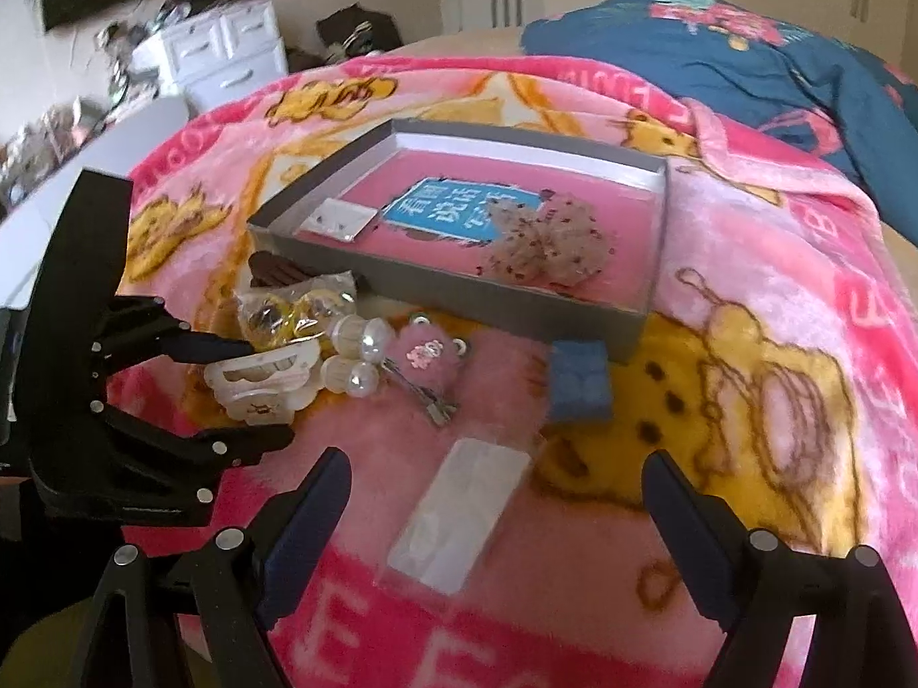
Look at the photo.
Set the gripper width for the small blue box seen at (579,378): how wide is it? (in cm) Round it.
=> Looks like 3 cm.
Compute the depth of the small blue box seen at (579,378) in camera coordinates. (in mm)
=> Roughly 196 mm from the viewpoint.
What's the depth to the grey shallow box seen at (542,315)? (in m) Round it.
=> It's roughly 0.22 m from the lens.
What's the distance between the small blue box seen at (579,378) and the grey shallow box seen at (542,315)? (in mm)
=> Estimated: 46 mm.
